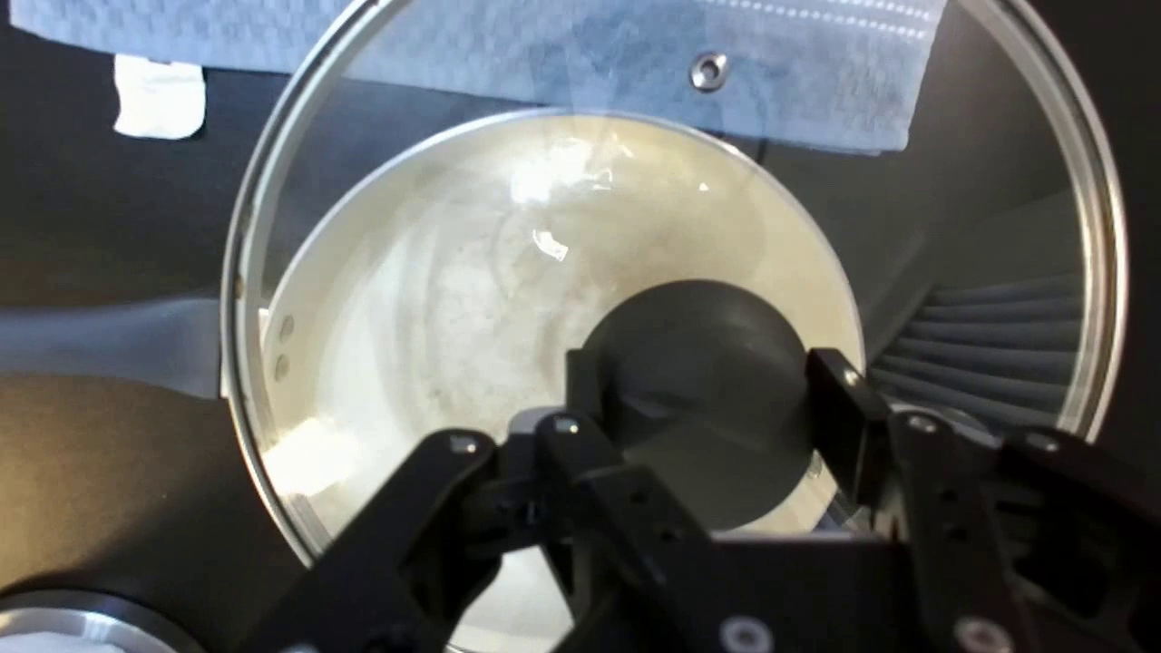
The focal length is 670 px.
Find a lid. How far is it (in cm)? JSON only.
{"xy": [635, 98], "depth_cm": 33.4}
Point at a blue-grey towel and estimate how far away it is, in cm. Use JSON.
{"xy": [828, 55], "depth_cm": 33.5}
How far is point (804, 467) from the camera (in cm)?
16.3
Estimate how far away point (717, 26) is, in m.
0.326
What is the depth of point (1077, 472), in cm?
10.9
